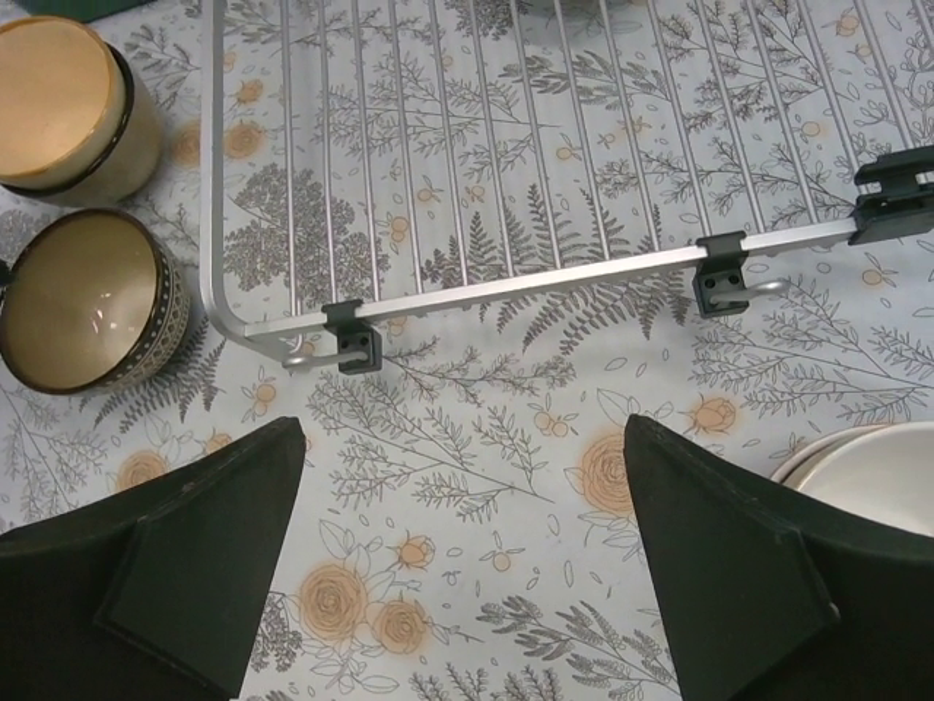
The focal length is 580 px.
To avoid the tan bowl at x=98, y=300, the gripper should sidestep right.
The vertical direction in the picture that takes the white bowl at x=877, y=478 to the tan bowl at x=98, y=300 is up.
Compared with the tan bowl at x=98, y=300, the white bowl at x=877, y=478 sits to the right in the photo.
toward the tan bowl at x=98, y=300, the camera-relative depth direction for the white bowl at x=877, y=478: farther
